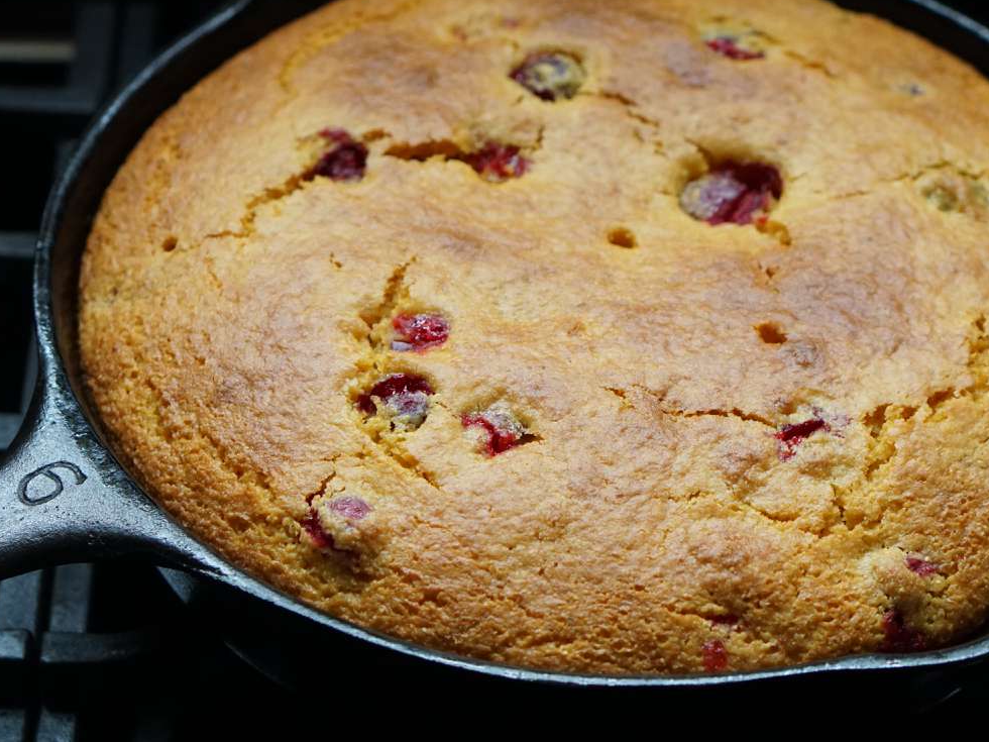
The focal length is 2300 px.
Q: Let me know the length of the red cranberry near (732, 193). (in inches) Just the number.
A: 0.9
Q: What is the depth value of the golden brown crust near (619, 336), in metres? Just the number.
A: 0.448
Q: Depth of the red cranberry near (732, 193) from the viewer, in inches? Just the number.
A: 18.9
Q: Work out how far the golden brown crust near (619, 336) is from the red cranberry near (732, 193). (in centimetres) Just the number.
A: 5.1
